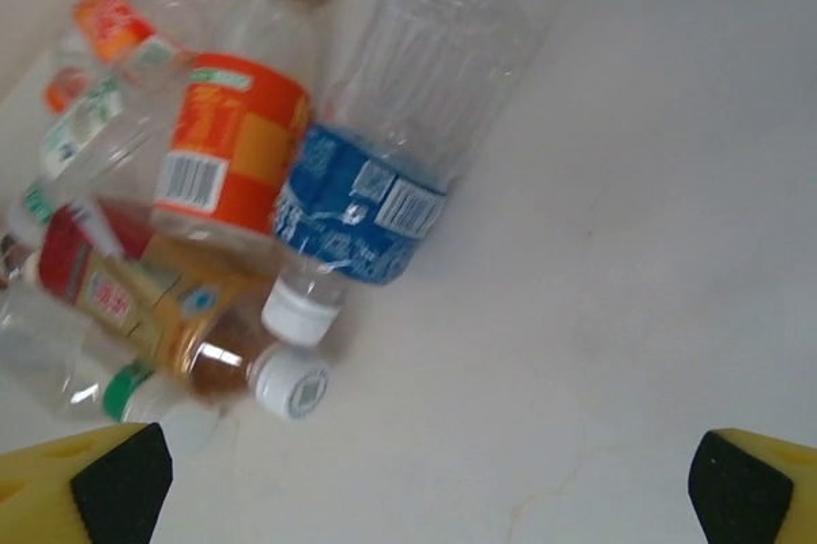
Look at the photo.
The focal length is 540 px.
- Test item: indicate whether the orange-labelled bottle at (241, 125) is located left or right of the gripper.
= left
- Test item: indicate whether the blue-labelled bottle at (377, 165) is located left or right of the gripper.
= left
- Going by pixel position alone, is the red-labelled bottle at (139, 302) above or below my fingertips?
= above
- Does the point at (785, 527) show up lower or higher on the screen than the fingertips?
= lower
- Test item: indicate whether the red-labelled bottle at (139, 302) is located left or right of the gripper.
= left
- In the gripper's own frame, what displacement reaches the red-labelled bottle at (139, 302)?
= 13.4 cm left, then 5.6 cm down, then 14.2 cm forward
